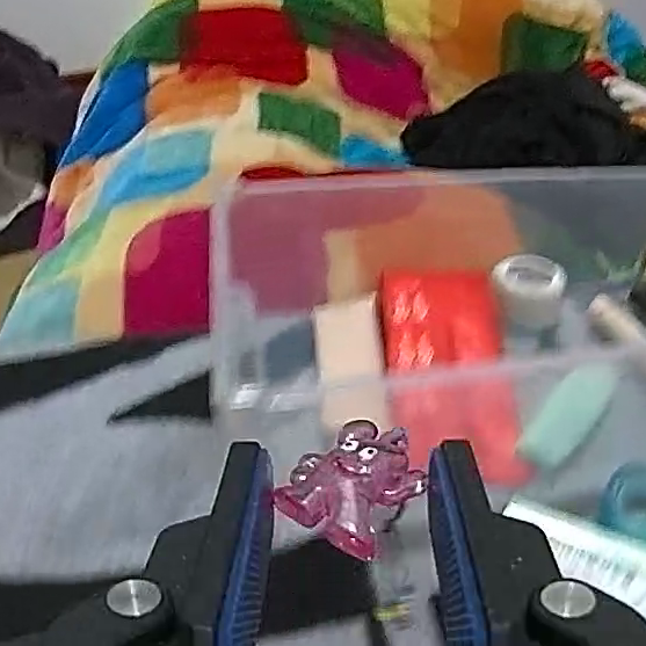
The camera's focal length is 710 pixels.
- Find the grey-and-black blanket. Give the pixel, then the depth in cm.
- (77, 499), 25.4 cm
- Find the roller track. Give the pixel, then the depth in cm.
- I can't see the roller track here.
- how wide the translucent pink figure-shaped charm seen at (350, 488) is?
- The translucent pink figure-shaped charm seen at (350, 488): about 2.0 cm.
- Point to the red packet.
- (435, 313)
